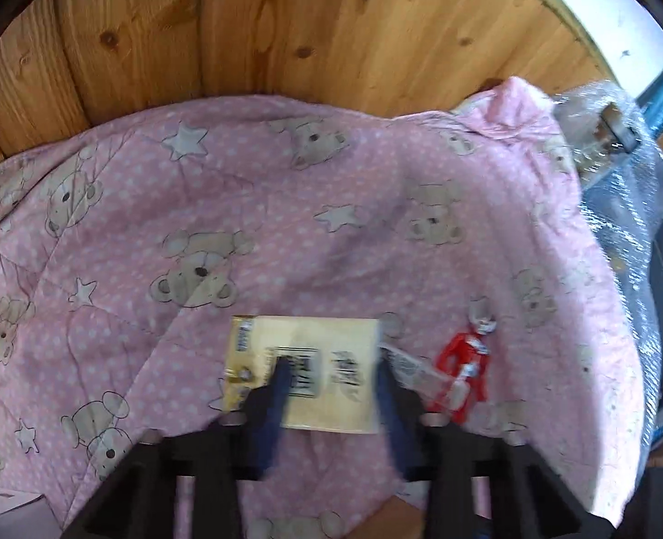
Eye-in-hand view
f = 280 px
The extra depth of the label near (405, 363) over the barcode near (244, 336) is 0.9 inches.
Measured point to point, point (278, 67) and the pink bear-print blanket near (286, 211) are 4.6 inches apart.
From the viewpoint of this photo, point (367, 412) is 4.2 inches away.
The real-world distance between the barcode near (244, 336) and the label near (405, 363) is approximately 3.6 inches.
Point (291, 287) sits 6.3 inches from the camera.
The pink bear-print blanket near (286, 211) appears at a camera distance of 7.0 inches.
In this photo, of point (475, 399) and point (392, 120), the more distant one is point (392, 120).
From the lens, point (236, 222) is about 6.6 inches away.
